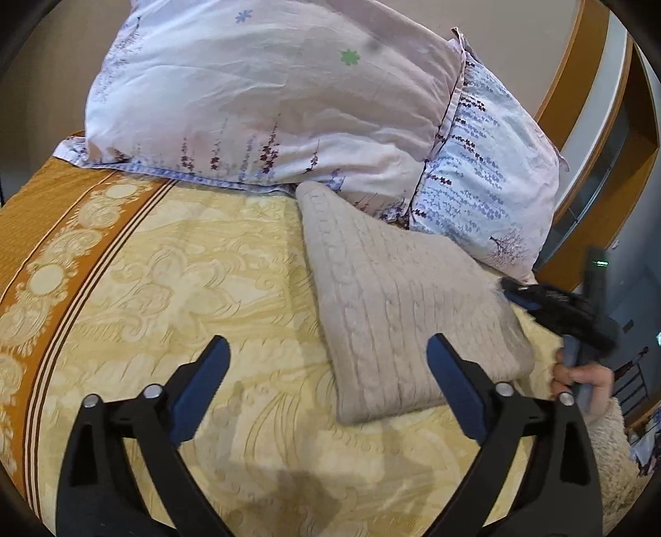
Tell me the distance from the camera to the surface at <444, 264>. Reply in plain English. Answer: From where the picture was taken, the surface at <444, 264> is about 26.0 centimetres away.
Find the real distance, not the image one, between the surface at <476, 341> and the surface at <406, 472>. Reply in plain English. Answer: The surface at <406, 472> lies at a distance from the surface at <476, 341> of about 13.8 centimetres.
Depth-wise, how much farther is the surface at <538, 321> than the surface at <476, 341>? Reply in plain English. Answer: The distance from the camera to the surface at <538, 321> exceeds that to the surface at <476, 341> by 5.5 centimetres.
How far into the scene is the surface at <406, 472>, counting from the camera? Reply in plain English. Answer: The distance from the camera to the surface at <406, 472> is 12.9 centimetres.
